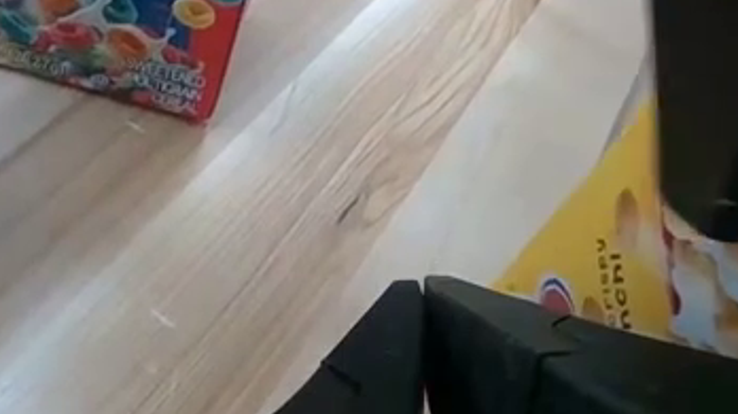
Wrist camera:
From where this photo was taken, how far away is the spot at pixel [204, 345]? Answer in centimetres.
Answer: 14.6 centimetres
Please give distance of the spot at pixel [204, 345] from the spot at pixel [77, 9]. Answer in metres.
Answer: 0.075 metres
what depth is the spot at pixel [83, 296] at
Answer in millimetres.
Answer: 141 millimetres
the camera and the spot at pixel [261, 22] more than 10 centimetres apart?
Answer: yes
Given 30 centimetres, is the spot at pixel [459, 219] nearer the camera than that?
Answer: yes
